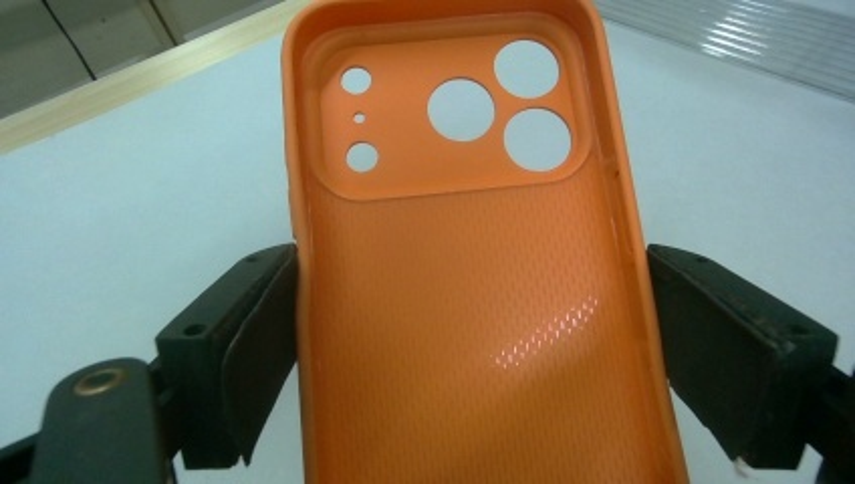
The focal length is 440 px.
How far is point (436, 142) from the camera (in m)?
0.097
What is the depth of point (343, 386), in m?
0.087
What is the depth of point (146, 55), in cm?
124.5
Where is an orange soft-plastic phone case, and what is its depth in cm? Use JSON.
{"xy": [482, 370], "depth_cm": 8.7}
